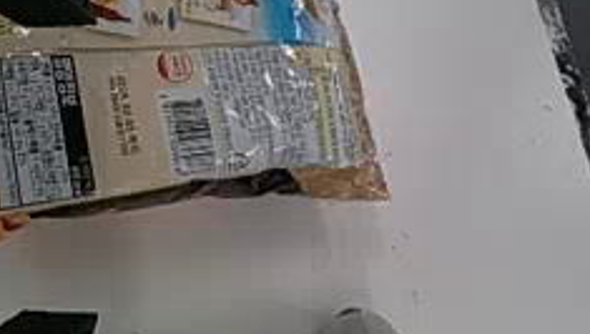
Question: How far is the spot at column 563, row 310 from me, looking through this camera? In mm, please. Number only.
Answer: 381

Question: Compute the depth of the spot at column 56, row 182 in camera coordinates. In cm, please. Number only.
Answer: 20.6

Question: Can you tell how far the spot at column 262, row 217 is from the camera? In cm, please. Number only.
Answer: 29.4

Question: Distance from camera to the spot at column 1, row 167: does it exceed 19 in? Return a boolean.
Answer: false

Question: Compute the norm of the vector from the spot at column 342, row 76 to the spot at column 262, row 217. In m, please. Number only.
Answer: 0.086

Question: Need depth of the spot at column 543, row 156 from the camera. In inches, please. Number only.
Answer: 16.9

